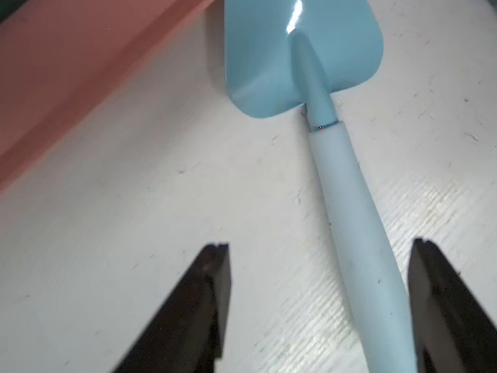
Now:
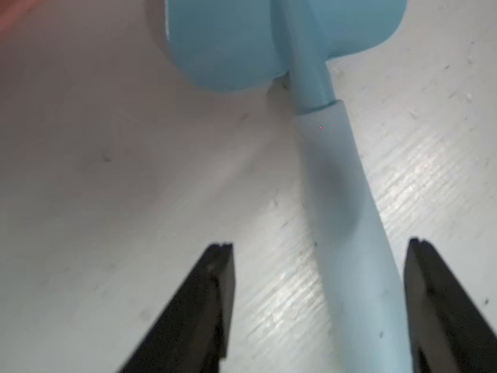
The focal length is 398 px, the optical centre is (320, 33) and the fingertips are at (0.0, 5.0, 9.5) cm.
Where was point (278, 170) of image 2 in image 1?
[300, 175]
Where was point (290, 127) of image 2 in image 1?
[307, 142]
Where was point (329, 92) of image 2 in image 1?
[333, 115]
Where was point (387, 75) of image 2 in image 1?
[374, 103]
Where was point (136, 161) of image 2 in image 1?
[201, 173]
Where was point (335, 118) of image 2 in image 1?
[339, 133]
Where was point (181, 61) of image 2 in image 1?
[235, 98]
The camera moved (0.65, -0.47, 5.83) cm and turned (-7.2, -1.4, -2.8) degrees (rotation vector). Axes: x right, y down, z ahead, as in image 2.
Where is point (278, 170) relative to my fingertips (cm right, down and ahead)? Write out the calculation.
Same point in image 1: (300, 175)
Lens distortion: small
Without the rotation = (300, 175) rotated by (7.2, 1.4, 2.8) degrees = (305, 120)
Disparity in y = 120 - 170 = -50 px
Pixels from centre = 120 - 33 = 87 px
Depth = (focal length * move down - pixels from centre * move ahead) / disparity = (398 * (-0.47) - 87 * 5.83) / (-50) = (-187.06 - 507.21) / (-50) = -694.27 / (-50) = 13.9 cm
Right of the camera ~ -1.5 cm
Down from the camera ~ 4.5 cm
From the fingertips = (right, down, depth) - fingertips = (-1.5, 4.5, 13.9) - (0.0, 5.0, 9.5) = (-1.5, -0.5, 4.4) cm
Would the fingertips close on that exact spot? no
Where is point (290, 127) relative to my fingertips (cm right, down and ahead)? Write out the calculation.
Same point in image 1: (307, 142)
Lens distortion: small, but non-square pixels can throw off triangulation
Depth by eye ~ 12.9 cm
Right of the camera ~ -1.0 cm
Down from the camera ~ 2.8 cm
From the fingertips = (right, down, depth) - fingertips = (-1.0, 2.8, 12.9) - (0.0, 5.0, 9.5) = (-1.0, -2.2, 3.4) cm
Would the fingertips close on that exact spot? no
